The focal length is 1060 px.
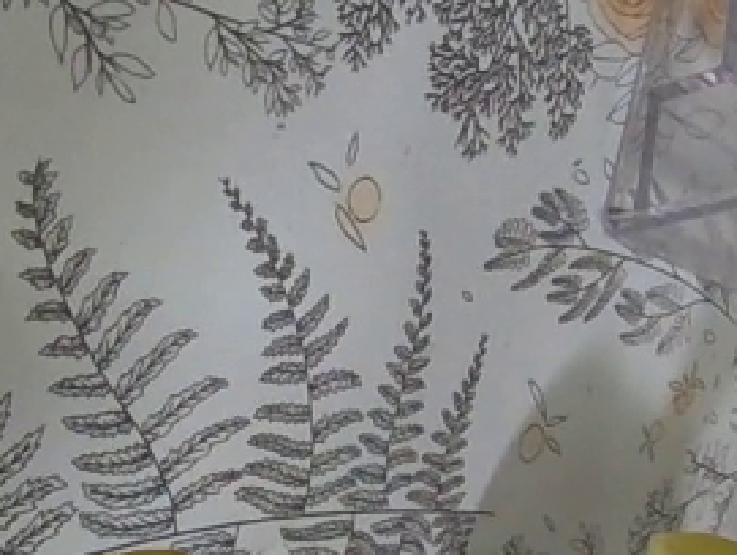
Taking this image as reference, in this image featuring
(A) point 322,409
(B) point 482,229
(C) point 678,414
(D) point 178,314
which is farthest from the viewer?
(C) point 678,414

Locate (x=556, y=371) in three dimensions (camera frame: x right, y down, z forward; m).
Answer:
(0.038, 0.019, 0.217)

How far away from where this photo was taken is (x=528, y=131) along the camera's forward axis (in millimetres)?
196

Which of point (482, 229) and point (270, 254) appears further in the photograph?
point (482, 229)

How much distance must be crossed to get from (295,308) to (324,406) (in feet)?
0.061

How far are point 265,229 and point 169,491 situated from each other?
39mm

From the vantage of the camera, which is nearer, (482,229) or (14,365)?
(14,365)

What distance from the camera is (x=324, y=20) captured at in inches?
6.11

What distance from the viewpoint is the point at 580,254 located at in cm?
21.6

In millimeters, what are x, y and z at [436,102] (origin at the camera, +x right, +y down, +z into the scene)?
(11, -30, 176)

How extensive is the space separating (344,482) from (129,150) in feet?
0.229

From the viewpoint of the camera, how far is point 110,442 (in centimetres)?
14.2

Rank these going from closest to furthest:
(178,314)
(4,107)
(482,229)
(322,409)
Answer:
(4,107) → (178,314) → (322,409) → (482,229)

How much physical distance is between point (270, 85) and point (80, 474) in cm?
5.8

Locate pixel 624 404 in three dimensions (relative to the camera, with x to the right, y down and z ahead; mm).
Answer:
(58, 28, 240)

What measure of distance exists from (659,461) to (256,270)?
0.466ft

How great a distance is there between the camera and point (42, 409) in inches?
5.26

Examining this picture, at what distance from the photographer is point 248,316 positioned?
0.509ft

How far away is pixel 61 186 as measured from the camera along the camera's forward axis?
12.9 centimetres

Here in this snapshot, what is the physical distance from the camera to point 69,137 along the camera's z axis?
0.423 ft

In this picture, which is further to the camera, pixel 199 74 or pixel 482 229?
pixel 482 229

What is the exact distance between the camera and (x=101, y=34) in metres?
0.129
